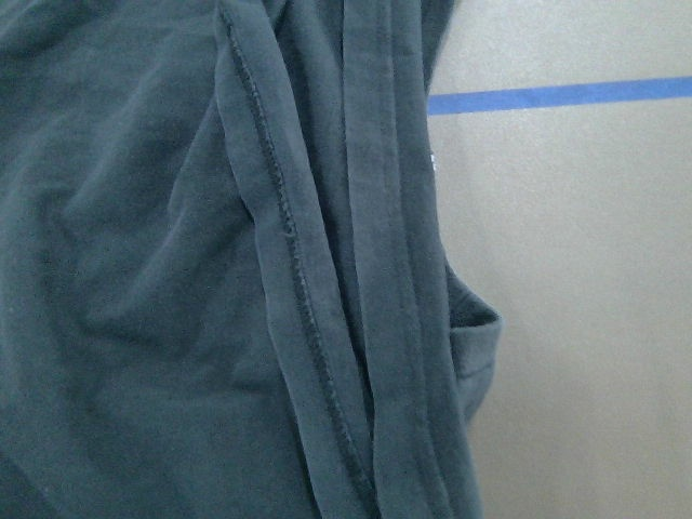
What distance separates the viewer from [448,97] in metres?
0.23

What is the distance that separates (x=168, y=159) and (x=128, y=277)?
0.06 metres

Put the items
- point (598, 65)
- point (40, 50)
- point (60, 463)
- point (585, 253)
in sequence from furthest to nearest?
point (40, 50) → point (598, 65) → point (585, 253) → point (60, 463)

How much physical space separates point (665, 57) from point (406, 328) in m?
0.17

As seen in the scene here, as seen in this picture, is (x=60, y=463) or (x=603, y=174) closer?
(x=60, y=463)

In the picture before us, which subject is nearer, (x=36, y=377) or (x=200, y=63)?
(x=36, y=377)

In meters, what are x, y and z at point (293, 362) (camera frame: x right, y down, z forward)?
(-0.019, 0.037, 0.176)

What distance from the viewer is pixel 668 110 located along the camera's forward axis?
214 mm

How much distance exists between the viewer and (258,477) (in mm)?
178

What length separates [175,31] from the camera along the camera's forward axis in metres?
0.24

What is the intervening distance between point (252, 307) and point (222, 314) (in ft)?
0.04

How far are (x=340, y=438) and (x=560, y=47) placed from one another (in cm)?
19.4

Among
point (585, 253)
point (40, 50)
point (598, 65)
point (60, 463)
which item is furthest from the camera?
point (40, 50)

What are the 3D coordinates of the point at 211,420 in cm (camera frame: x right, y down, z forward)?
(-5.0, 6.0, 18.5)

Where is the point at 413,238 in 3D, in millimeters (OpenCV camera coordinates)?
(24, -7, 179)

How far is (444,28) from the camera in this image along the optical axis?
0.749ft

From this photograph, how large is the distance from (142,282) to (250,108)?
84 millimetres

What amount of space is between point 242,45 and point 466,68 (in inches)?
3.94

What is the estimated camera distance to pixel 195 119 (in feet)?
0.74

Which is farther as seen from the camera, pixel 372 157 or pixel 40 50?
pixel 40 50

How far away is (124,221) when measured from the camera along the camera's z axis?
0.698 ft

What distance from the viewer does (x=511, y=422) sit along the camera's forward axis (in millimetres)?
188

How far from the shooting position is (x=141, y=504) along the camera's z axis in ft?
0.58
